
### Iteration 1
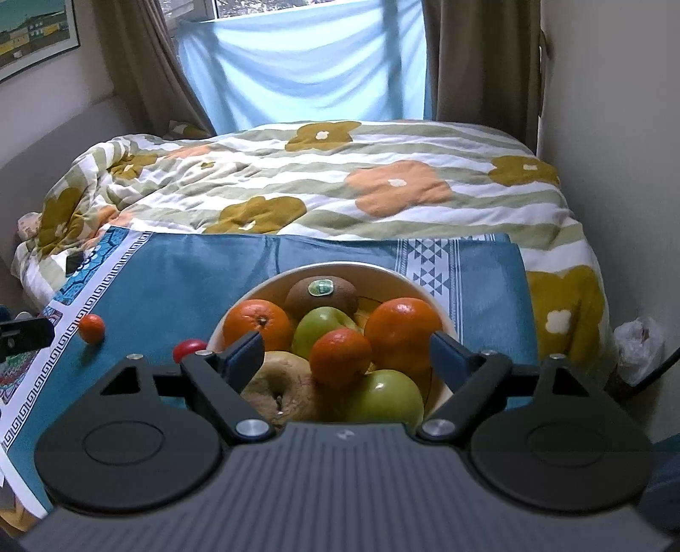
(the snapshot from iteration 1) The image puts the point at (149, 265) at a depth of 390 millimetres.

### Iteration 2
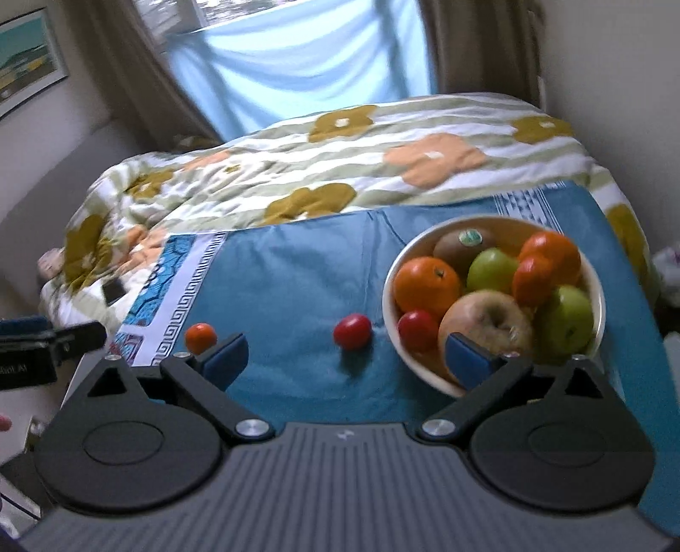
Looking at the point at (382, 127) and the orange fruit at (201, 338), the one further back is the point at (382, 127).
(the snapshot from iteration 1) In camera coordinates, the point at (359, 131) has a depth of 1102 millimetres.

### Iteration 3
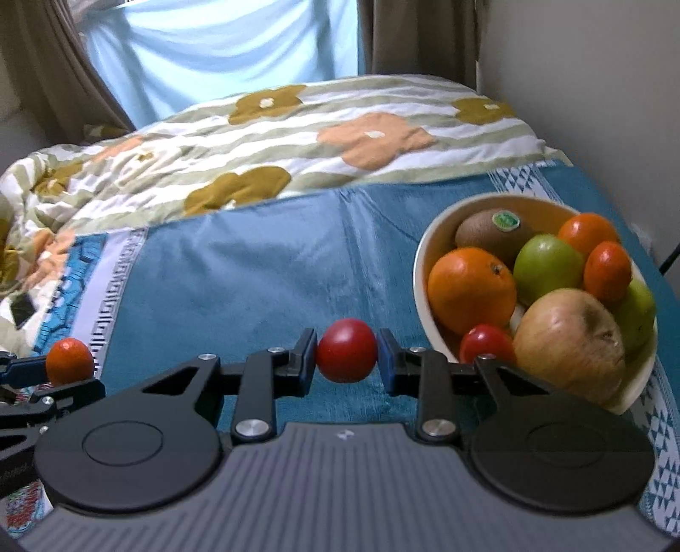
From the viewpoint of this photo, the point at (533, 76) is 812 millimetres away.
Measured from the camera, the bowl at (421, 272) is 196 millimetres away.
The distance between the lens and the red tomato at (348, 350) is 122 millimetres.
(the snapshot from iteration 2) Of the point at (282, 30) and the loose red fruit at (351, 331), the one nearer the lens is the loose red fruit at (351, 331).
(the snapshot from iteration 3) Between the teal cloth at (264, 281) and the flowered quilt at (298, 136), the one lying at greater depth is the flowered quilt.
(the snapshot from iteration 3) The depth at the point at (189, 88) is 1214 millimetres.
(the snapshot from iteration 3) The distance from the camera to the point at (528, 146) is 643 millimetres.
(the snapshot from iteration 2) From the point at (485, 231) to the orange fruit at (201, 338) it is 302 millimetres.
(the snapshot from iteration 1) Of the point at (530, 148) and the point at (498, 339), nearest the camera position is the point at (498, 339).
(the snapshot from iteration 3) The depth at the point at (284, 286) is 240 millimetres.
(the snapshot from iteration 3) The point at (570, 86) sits 663 millimetres from the camera.
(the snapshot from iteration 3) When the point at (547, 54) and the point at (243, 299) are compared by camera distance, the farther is the point at (547, 54).
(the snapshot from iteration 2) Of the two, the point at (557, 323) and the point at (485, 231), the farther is the point at (485, 231).
